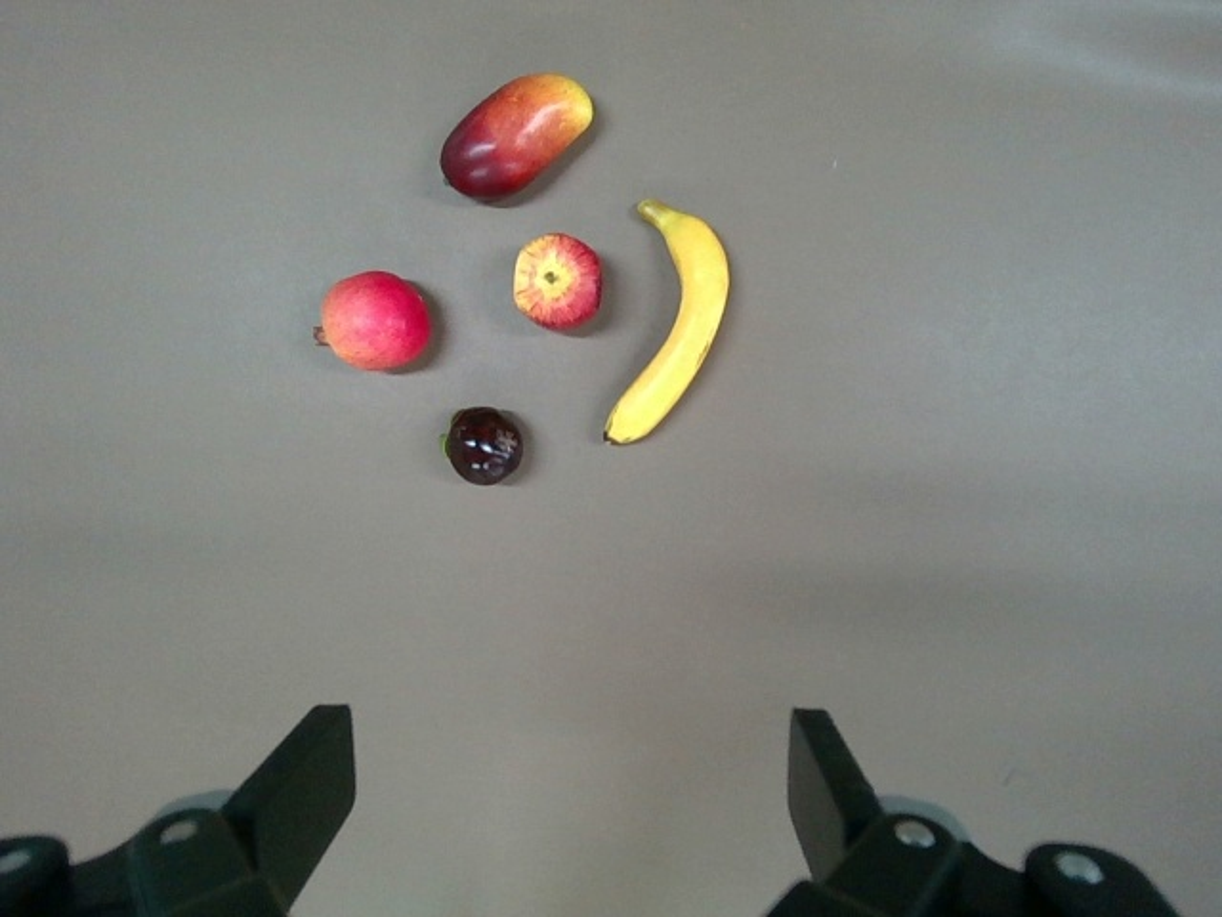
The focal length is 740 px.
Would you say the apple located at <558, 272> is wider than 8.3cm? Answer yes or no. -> no
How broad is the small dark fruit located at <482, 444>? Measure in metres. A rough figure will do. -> roughly 0.06m
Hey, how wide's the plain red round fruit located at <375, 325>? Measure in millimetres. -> The plain red round fruit located at <375, 325>: about 79mm.
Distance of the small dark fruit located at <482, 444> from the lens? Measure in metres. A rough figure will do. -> I'd estimate 0.56m.
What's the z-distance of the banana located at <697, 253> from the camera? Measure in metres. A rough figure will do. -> The camera is 0.56m from the banana located at <697, 253>.
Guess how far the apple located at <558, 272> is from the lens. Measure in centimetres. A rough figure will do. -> Approximately 53cm.
